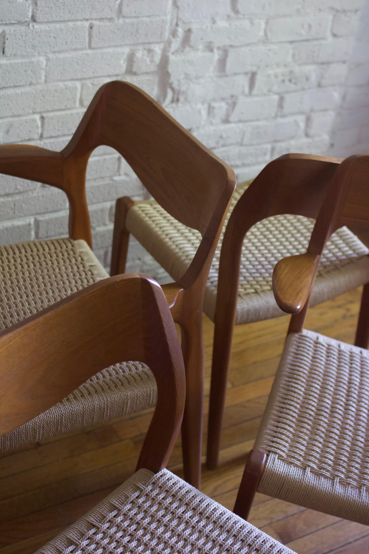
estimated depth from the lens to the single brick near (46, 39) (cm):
199.6
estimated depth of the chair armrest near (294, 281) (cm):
158.4
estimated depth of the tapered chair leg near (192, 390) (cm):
168.3
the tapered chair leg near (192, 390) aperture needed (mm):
33
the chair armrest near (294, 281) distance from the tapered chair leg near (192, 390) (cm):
30.3
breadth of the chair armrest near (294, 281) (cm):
7.6
